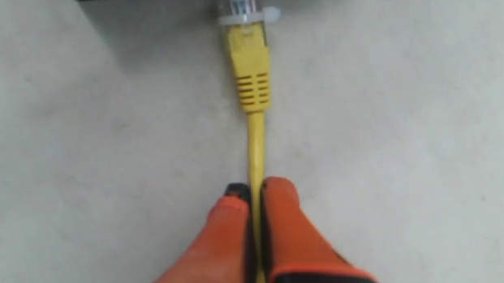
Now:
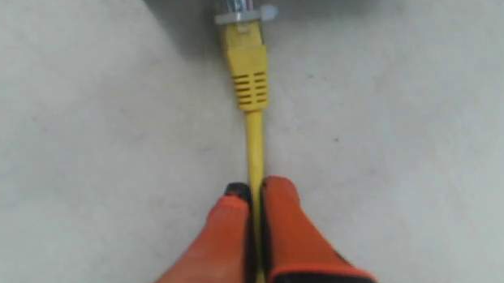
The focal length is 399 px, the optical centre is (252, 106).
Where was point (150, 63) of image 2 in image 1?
[66, 27]
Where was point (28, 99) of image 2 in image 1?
out of view
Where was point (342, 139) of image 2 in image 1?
[271, 120]
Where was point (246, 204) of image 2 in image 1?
on the gripper
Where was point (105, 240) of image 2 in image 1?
[8, 218]
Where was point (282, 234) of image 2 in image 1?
on the gripper
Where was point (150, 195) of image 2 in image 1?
[61, 171]
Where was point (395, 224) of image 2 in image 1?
[320, 206]
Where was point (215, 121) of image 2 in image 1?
[138, 94]
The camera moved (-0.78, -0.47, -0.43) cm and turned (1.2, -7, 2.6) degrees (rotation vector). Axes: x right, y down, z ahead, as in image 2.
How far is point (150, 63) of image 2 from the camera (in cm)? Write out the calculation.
Match in image 1: (66, 27)
Lens distortion: small
With the camera's turn undone = (66, 27) rotated by (-1.2, 7, -2.6) degrees = (120, 46)
Parallax in x = 120 - 150 = -30 px
Pixels from centre = 120 - 252 = -132 px
Depth = (focal length · move right - pixels from centre · move ahead) / parallax = (399 · (-0.78) - (-132) · (-0.43)) / (-30) = (-311.22 - 56.76) / (-30) = -367.98 / (-30) = 12.3 cm
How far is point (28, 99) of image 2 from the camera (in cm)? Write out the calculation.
Match in image 1: out of view, so can't triangulate
Estimated depth ≈ 12.1 cm
